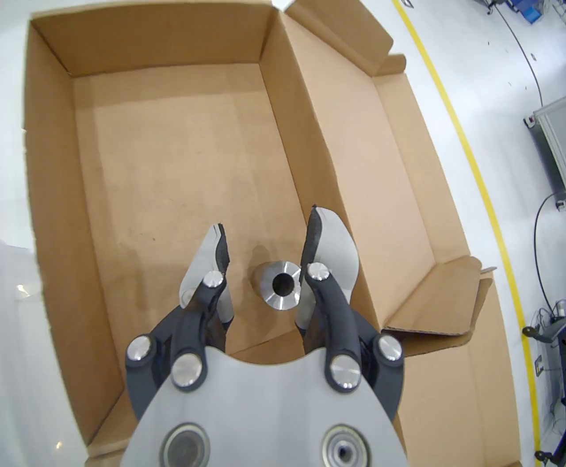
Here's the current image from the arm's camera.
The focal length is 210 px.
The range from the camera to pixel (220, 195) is 9 inches.
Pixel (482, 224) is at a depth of 48 inches.
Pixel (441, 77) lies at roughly 54 inches from the camera.
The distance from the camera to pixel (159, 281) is 8 inches.
